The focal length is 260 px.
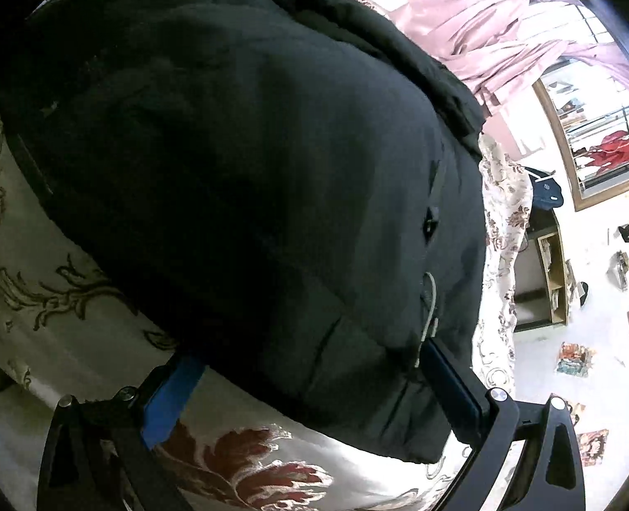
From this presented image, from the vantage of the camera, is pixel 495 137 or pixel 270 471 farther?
pixel 495 137

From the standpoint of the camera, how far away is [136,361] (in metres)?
0.083

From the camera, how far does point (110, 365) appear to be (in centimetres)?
7.4

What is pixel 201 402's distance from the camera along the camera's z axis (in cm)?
9.6

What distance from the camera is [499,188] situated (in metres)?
0.910

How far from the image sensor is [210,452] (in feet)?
0.290

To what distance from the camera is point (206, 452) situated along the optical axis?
8.7 centimetres

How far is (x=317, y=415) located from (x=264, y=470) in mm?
46

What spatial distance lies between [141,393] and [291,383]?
0.216ft

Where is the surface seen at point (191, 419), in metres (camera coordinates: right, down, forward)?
(-0.056, 0.074, 0.091)

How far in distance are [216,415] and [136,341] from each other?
0.166ft

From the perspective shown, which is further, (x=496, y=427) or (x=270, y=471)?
(x=270, y=471)

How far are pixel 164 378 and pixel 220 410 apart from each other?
44 mm

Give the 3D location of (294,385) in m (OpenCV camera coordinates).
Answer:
(-0.009, 0.058, 0.105)

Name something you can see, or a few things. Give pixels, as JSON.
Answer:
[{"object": "jacket", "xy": [267, 194]}, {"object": "wooden shelf", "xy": [548, 277]}]

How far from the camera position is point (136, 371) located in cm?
8.1

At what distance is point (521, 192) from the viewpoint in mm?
853

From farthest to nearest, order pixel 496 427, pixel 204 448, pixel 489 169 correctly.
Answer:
pixel 489 169
pixel 204 448
pixel 496 427
